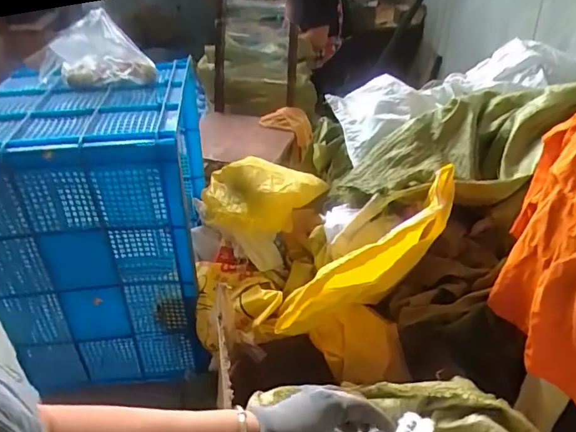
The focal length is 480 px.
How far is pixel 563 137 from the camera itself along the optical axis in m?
0.83

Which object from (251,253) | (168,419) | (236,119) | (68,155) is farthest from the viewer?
(236,119)

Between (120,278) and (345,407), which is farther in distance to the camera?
(120,278)

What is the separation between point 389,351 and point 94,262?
27.75 inches

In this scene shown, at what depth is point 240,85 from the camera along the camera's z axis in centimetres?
184.5

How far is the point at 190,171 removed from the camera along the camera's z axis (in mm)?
1471

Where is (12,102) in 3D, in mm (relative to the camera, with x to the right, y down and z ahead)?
(-644, -266, 1087)

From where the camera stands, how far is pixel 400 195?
1.14m

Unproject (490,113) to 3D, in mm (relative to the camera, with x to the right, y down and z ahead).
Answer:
(566, -285, 1353)

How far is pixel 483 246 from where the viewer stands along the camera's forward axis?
118.8 centimetres

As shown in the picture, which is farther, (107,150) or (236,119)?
(236,119)

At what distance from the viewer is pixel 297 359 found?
40.08 inches

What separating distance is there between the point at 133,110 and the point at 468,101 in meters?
0.83

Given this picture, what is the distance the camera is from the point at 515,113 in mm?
1255

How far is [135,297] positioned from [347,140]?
735 millimetres

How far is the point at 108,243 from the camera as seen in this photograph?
1019mm

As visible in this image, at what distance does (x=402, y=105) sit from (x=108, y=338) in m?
1.00

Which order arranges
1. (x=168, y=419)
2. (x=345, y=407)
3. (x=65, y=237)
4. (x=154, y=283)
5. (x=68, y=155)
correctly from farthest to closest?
1. (x=154, y=283)
2. (x=65, y=237)
3. (x=68, y=155)
4. (x=345, y=407)
5. (x=168, y=419)

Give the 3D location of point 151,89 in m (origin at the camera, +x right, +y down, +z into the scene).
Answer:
(-0.313, -0.290, 1.080)

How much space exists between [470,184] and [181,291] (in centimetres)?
72.2

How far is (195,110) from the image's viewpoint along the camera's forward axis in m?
1.33

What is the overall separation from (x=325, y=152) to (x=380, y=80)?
0.863 feet

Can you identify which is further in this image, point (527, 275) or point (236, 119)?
point (236, 119)
